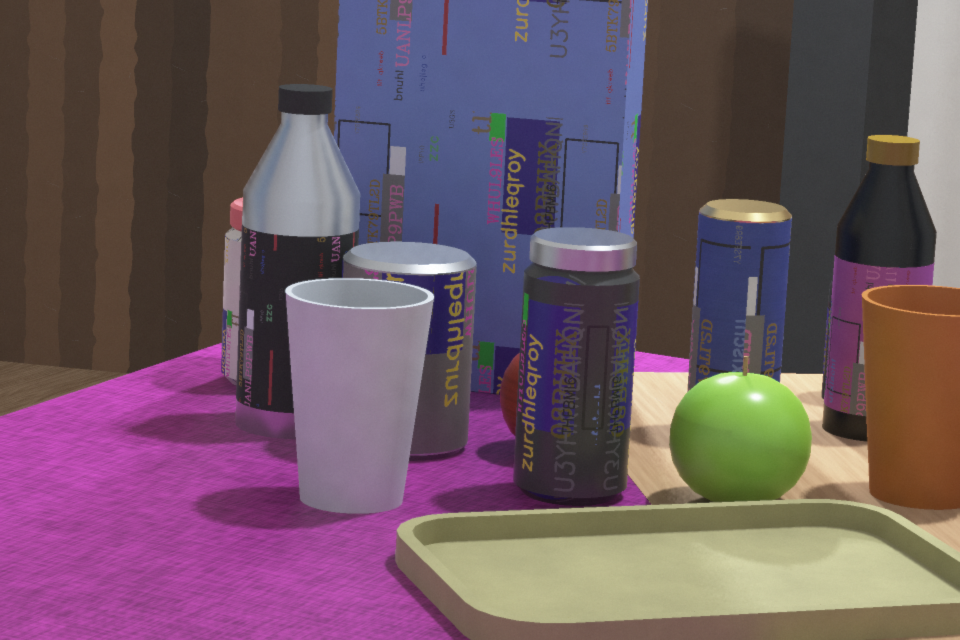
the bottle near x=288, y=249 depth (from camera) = 1.69 m.
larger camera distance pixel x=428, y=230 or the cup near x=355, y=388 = Pixel x=428, y=230.
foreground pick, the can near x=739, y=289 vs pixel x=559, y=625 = Pixel x=559, y=625.
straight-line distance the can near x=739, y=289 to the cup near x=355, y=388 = 0.28 m.
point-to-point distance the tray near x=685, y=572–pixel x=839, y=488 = 0.21 m.
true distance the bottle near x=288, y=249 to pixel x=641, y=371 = 0.32 m.
